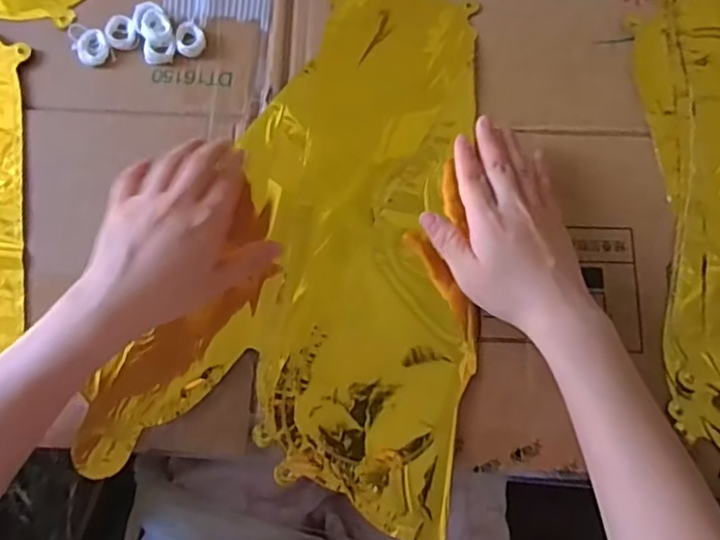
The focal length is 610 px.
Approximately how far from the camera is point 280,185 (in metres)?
0.46

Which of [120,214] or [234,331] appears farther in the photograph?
[234,331]

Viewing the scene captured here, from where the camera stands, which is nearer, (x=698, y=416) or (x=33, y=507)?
(x=698, y=416)

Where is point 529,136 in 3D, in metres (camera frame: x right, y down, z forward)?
(0.129, -0.102, 0.472)

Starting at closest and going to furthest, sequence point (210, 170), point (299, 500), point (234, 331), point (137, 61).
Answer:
point (210, 170), point (234, 331), point (137, 61), point (299, 500)

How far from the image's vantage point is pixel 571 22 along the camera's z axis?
50.2 centimetres

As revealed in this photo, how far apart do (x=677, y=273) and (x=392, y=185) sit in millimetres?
214

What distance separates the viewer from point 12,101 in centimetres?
46.7

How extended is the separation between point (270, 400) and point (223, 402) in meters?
0.03

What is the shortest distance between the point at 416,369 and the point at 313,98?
22.2cm

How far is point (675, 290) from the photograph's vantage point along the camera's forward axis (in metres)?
0.45

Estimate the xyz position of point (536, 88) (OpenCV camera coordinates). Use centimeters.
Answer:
(13.8, -14.3, 48.4)

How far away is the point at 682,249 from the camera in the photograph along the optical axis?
1.500ft

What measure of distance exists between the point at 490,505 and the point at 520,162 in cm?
30.6

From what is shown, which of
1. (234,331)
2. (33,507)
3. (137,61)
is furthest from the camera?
(33,507)

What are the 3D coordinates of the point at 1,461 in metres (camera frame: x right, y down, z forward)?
(-0.212, 0.113, 0.355)

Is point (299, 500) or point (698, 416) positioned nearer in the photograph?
point (698, 416)

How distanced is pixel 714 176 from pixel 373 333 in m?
0.28

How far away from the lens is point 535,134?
473 mm

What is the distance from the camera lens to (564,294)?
0.40m

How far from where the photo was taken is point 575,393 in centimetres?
39.0

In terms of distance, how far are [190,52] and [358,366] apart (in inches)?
11.11

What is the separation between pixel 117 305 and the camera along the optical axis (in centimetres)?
35.0
